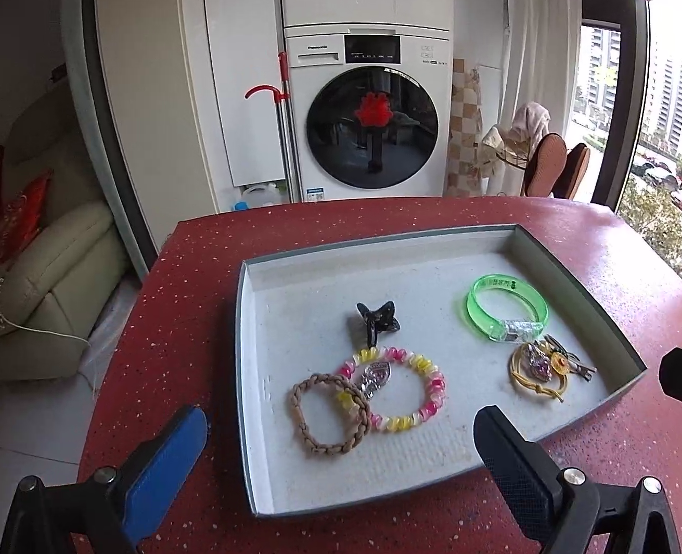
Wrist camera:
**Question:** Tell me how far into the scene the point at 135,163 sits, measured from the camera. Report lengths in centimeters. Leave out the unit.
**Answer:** 79.0

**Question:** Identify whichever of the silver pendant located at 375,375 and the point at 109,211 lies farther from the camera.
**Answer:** point at 109,211

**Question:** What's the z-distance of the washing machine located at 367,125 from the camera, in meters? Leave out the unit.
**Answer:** 1.097

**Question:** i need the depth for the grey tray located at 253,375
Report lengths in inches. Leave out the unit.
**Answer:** 8.3

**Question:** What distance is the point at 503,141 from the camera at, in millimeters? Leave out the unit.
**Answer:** 937

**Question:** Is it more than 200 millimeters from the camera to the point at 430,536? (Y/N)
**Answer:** N

